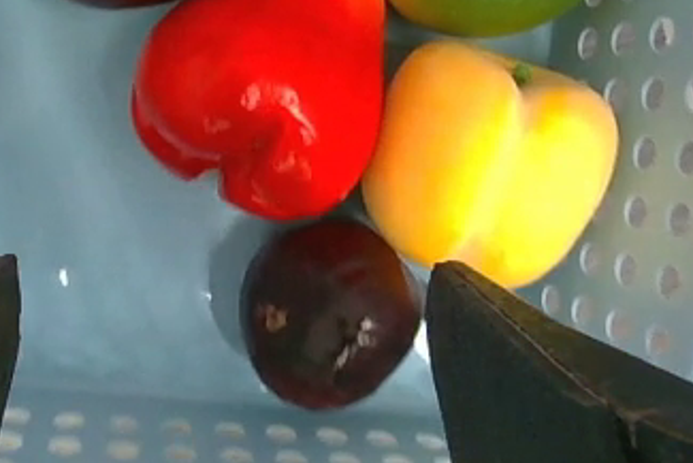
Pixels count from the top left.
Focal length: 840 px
If I want a cropped picture showing the yellow pepper located at <493, 152> without the red pepper located at <265, 73>, should I cut from the right or left side?
(1) left (2) right
1
To crop away whatever lies beyond the dark purple fruit located at <325, 312>, on the side opposite the yellow pepper located at <493, 152>, which edge of the image would you trim, right or left?
(1) left (2) right
1
